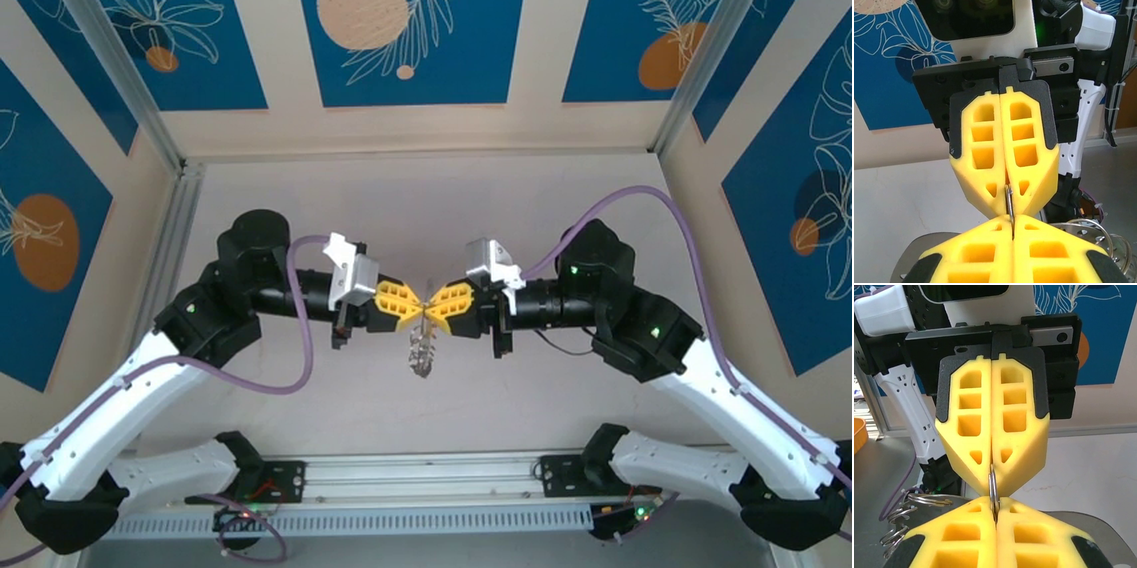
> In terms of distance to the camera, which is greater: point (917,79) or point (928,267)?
point (917,79)
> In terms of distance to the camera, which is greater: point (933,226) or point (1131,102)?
point (1131,102)
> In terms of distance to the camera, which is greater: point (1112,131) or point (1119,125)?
point (1119,125)
